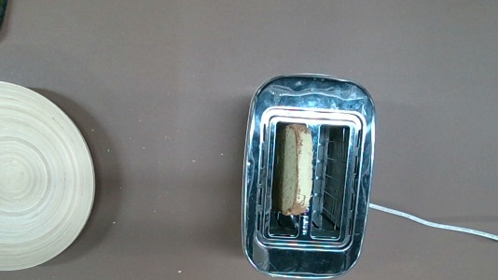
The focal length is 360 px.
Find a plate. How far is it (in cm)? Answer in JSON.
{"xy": [16, 175], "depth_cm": 59.5}
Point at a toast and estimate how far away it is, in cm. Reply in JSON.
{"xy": [293, 169], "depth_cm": 41.2}
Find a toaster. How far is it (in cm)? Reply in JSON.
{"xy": [366, 186], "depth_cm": 44.2}
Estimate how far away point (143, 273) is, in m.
0.633
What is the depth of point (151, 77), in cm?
58.6
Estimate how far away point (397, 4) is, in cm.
57.5
